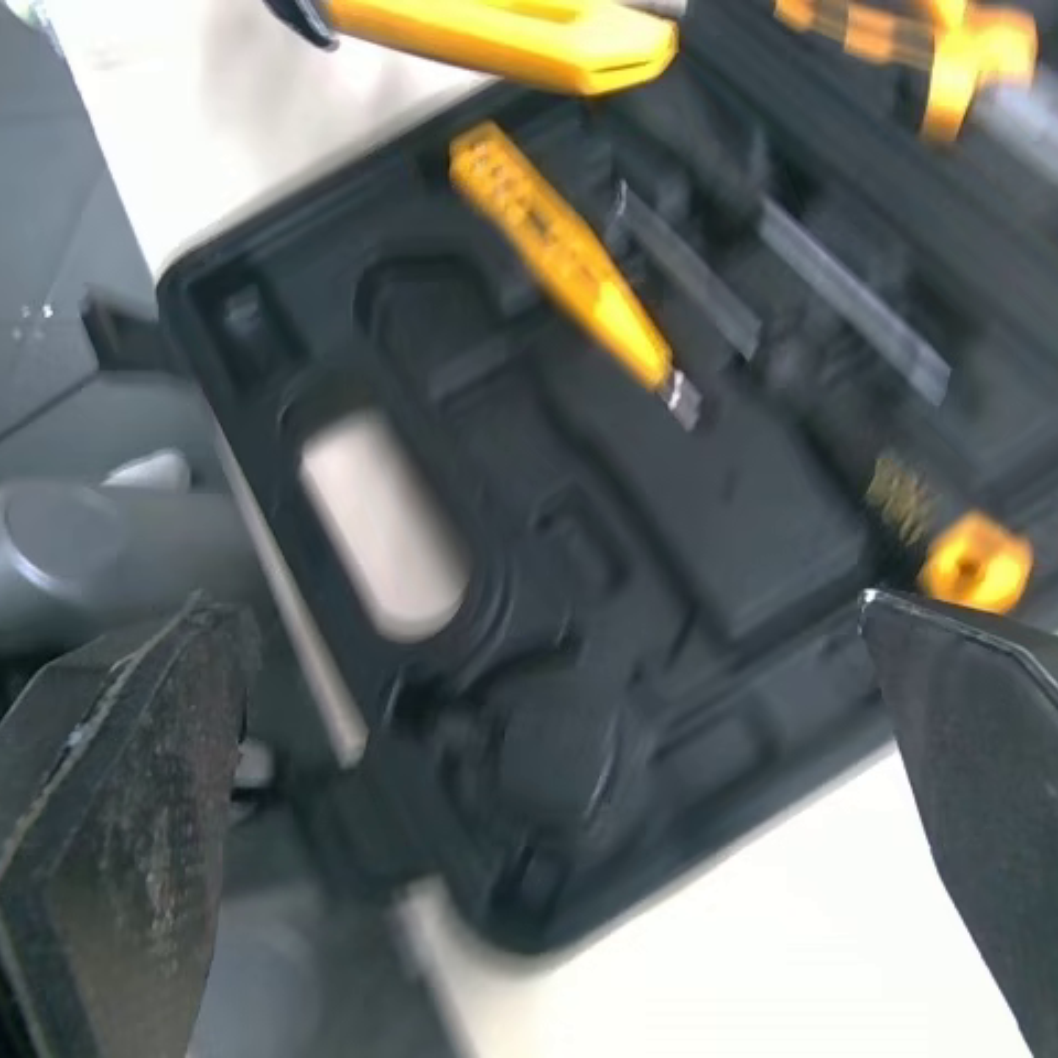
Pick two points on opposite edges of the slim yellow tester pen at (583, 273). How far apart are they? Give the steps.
Physical size ≈ 2.0 cm
Endpoints: (553, 300), (607, 254)
Size in the image = sqrt((607 - 553)^2 + (300 - 254)^2) = 71 px
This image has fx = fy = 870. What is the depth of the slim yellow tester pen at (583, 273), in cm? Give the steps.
Distance = focal length * physical size / size in the image = 870 * 2.0 / 71 = 24.5 cm
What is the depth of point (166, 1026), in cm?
6.9
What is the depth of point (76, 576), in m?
0.401
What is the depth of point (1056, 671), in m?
0.069
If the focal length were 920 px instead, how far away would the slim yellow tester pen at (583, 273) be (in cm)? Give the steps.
Distance = focal length * physical size / size in the image = 920 * 2.0 / 71 = 25.9 cm
